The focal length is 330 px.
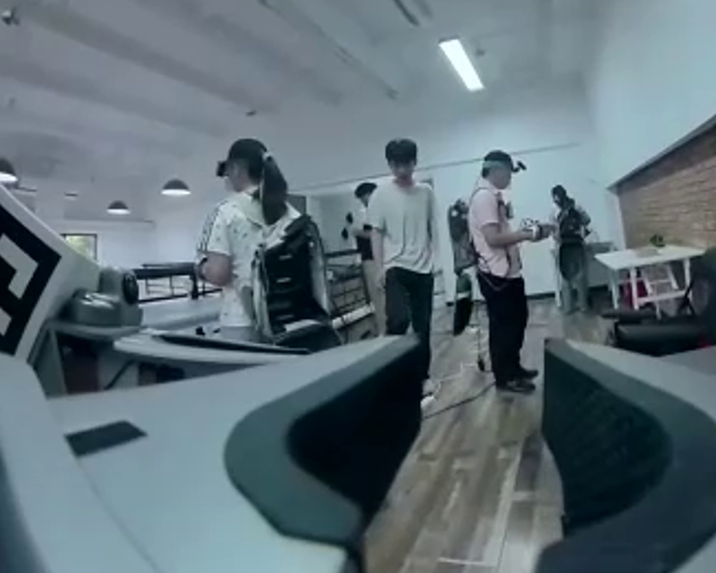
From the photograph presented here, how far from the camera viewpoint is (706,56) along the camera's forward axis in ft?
2.019

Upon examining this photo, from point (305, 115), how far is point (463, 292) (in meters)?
4.683

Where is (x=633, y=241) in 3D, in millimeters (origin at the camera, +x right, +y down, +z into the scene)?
(3159, -343, 3021)

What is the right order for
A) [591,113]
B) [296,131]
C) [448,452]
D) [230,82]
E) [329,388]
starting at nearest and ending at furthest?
[329,388] < [448,452] < [591,113] < [230,82] < [296,131]

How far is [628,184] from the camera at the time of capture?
2.685 meters

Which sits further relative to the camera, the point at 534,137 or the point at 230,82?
the point at 230,82

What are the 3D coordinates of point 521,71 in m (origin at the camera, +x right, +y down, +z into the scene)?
(2.036, -2.835, 3.431)

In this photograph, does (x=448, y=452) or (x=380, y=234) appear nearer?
(x=448, y=452)

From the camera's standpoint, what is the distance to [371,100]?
188.85 inches

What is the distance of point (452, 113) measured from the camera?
4.277 metres

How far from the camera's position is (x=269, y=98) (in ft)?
16.169

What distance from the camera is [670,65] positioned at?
3.041 feet

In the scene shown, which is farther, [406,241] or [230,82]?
[230,82]

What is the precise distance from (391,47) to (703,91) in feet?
11.652

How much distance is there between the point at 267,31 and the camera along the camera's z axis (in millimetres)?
3161

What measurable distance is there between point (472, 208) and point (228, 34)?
3.423 m

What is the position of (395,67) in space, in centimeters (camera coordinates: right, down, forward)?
(32.7, -288.9, 388.0)

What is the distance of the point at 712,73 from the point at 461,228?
166.2cm

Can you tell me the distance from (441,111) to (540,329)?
3.367 m

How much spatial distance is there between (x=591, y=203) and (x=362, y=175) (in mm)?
3456

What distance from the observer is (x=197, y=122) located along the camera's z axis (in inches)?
216.30

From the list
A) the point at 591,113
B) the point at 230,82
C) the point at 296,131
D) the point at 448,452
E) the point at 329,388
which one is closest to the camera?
the point at 329,388

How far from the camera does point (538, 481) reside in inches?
49.99
